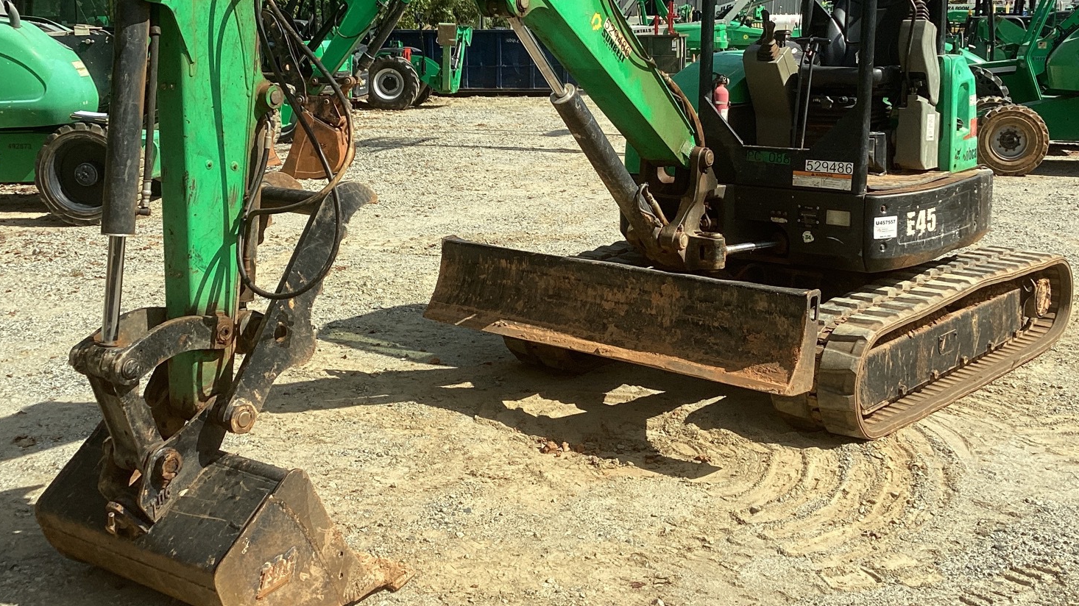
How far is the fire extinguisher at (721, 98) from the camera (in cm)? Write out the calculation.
Edges: (724, 75), (724, 121)
Actual size ≈ 25.9 cm
Apparent size = 121 − 75 = 46 px
Focal length ≈ 1140 px
Distance = focal length × actual size / apparent size = 1140 × 25.9 / 46 = 641.9 cm
